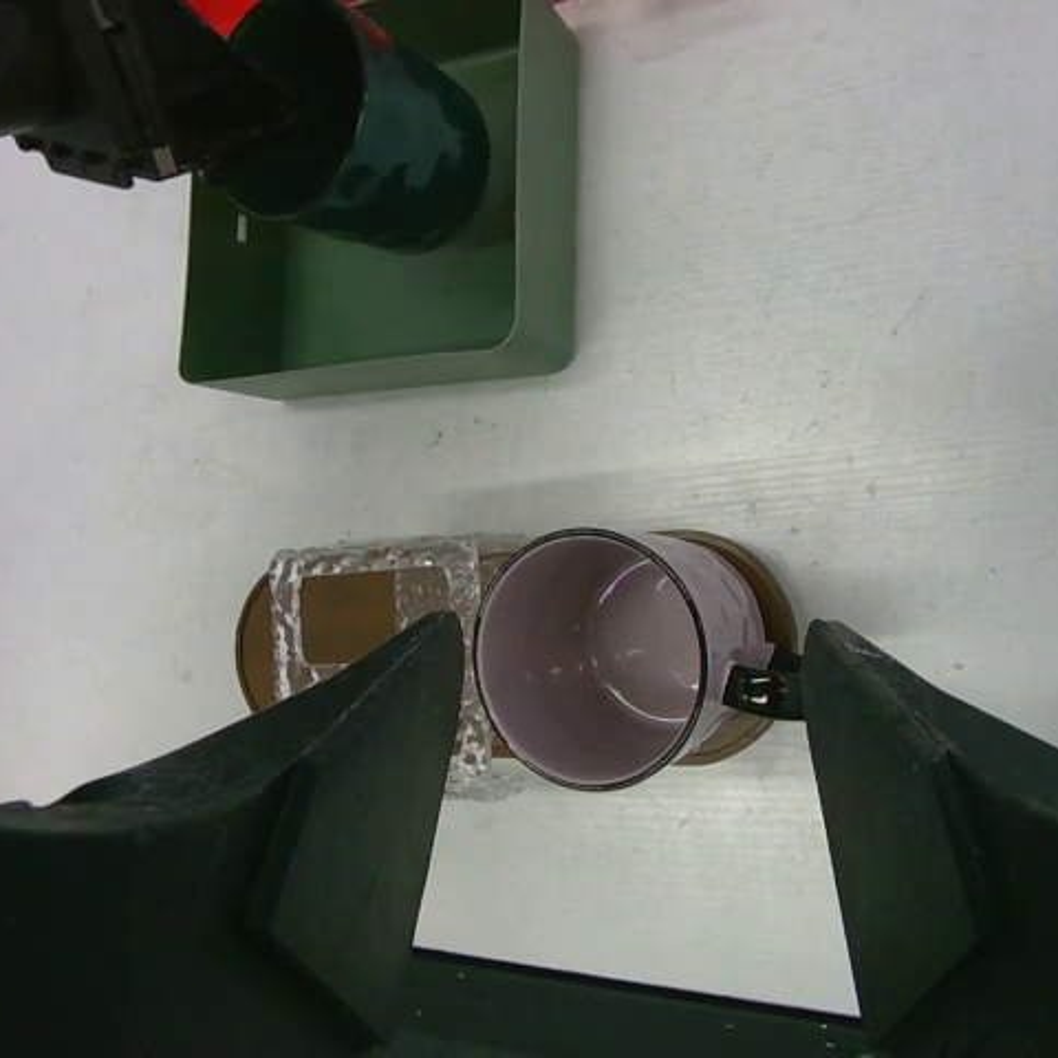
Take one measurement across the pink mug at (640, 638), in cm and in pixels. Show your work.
Real size ≈ 10.3 cm
Opposite edges: (483, 701), (751, 595)
Size in pixels = √((751 − 483)² + (701 − 595)²) = 288 px
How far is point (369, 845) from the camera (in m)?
0.101
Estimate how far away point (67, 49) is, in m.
0.277
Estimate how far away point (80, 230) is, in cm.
58.2
